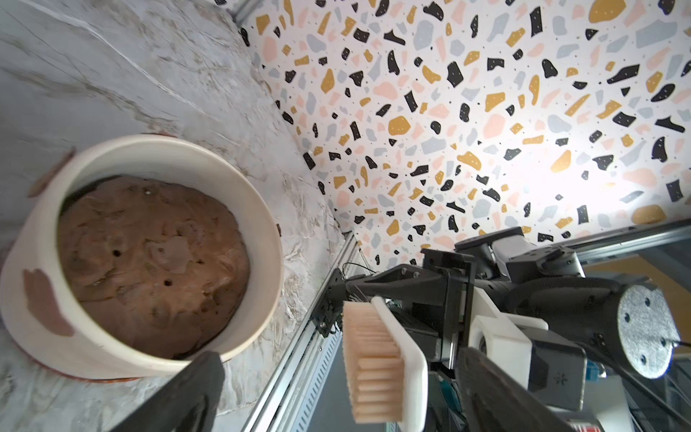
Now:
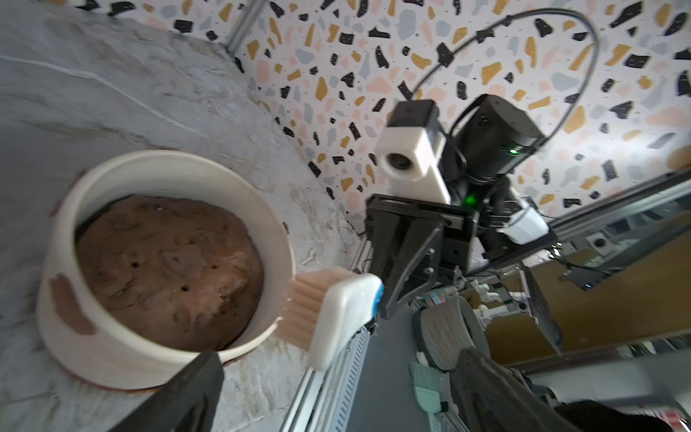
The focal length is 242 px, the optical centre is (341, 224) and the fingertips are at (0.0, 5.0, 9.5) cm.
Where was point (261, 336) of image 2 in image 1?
[248, 341]
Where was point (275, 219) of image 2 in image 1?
[268, 220]
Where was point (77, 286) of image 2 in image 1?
[57, 286]
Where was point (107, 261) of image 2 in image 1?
[87, 247]
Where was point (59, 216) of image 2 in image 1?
[41, 202]
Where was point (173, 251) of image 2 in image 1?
[159, 241]
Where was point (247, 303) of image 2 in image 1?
[229, 301]
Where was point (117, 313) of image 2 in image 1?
[94, 307]
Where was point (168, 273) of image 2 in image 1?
[152, 265]
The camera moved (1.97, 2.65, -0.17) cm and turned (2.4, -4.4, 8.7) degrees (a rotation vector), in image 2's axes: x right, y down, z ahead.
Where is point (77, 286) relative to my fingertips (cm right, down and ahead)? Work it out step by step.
Same point in image 1: (57, 286)
Lens distortion: small
With the camera's turn undone = (57, 286) rotated by (-2.4, 4.4, -8.7) degrees = (106, 330)
Disparity in y = 330 - 286 = 44 px
Pixels from centre = 330 - 224 = 106 px
Depth = (focal length × move down - pixels from centre × move ahead) / disparity = (242 × 2.65 - 106 × (-0.17)) / 44 = (641.3 - (-18.02)) / 44 = 659.32 / 44 = 15.0 cm
Right of the camera ≈ -16.4 cm
Down from the camera ≈ 3.5 cm
From the fingertips = (right, down, depth) - fingertips = (-16.4, 3.5, 15.0) - (0.0, 5.0, 9.5) = (-16.4, -1.5, 5.5) cm
Would closing now pinch that exact spot? no
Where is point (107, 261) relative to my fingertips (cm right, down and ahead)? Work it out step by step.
Same point in image 1: (87, 247)
Lens distortion: small
With the camera's turn undone = (87, 247) rotated by (-2.4, 4.4, -8.7) degrees = (128, 290)
Disparity in y = 290 - 261 = 29 px
Pixels from centre = 290 - 224 = 66 px
Depth = (focal length × move down - pixels from centre × move ahead) / disparity = (242 × 2.65 - 66 × (-0.17)) / 29 = (641.3 - (-11.22)) / 29 = 652.52 / 29 = 22.5 cm
Right of the camera ≈ -21.8 cm
Down from the camera ≈ 3.1 cm
From the fingertips = (right, down, depth) - fingertips = (-21.8, 3.1, 22.5) - (0.0, 5.0, 9.5) = (-21.8, -1.9, 13.0) cm
Would closing now pinch that exact spot? no
